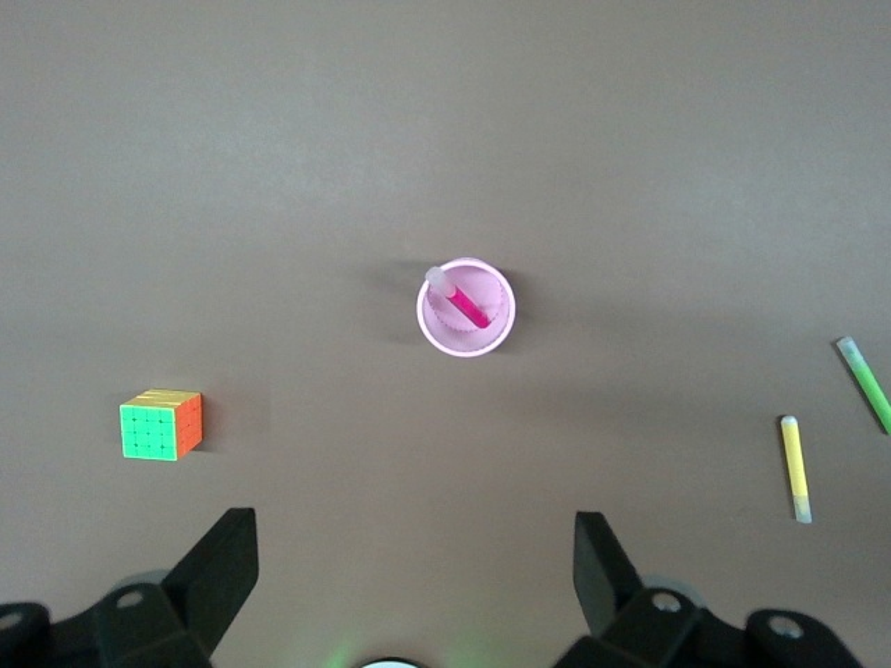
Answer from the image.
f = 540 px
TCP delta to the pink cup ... 1.1cm right, then 4.2cm up, then 43.1cm forward
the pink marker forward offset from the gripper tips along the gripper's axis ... 32.6cm
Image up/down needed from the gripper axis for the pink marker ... Up
